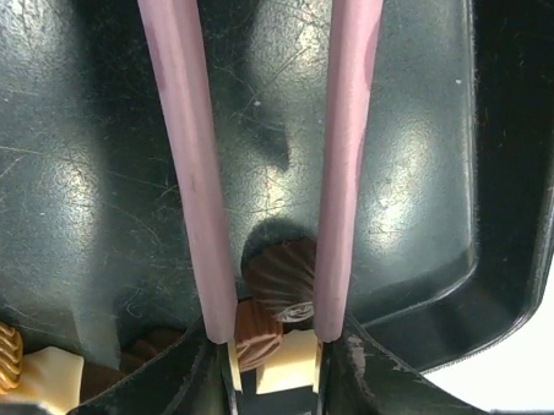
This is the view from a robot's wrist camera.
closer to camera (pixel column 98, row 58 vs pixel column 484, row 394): Pixel column 98, row 58
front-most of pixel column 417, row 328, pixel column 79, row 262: Pixel column 79, row 262
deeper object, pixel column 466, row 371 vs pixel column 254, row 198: Pixel column 466, row 371
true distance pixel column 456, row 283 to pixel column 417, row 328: 26 mm
